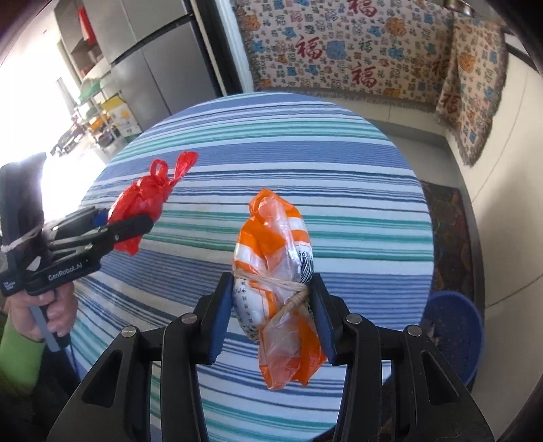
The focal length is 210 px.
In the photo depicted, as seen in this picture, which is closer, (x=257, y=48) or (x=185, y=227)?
(x=185, y=227)

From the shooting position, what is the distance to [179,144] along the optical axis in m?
0.349

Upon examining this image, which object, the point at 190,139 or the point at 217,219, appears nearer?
the point at 217,219

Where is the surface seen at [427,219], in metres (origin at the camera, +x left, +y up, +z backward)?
(-0.177, 0.006, -0.185)

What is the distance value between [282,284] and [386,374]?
5.03 inches

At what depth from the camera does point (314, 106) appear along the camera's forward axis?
0.345 meters

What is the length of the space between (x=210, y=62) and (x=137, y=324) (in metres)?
1.104

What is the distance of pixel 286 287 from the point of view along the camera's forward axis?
0.098 metres

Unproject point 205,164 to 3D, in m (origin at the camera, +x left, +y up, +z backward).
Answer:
(0.096, 0.091, -0.296)

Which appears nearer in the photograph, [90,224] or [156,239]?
[90,224]

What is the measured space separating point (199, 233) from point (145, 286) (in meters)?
0.089

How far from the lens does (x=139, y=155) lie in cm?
36.5

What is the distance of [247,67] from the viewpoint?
0.807 metres

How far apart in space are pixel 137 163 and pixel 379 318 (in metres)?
0.454

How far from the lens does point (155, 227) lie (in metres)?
0.244

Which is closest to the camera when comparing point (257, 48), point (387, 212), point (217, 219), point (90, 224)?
point (90, 224)

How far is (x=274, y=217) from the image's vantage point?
10.5 cm

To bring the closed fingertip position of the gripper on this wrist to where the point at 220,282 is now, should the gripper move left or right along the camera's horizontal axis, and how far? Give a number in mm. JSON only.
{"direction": "left", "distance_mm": 25}

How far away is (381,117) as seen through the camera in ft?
2.735

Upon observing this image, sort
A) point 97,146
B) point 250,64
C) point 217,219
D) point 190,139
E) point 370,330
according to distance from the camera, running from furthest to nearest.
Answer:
1. point 97,146
2. point 250,64
3. point 190,139
4. point 217,219
5. point 370,330

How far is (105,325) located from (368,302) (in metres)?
0.293

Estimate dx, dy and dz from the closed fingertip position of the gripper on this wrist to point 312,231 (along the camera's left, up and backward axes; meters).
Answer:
(-0.041, 0.030, -0.075)

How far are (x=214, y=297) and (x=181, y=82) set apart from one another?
127.1 centimetres

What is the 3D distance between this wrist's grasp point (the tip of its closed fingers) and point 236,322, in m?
0.069

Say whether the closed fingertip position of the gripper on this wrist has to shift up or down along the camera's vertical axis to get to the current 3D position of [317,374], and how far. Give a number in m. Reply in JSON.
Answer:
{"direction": "down", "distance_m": 0.081}

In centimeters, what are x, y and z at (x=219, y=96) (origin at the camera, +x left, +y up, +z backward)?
(26.7, 68.9, -95.6)

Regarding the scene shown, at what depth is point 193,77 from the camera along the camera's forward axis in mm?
877
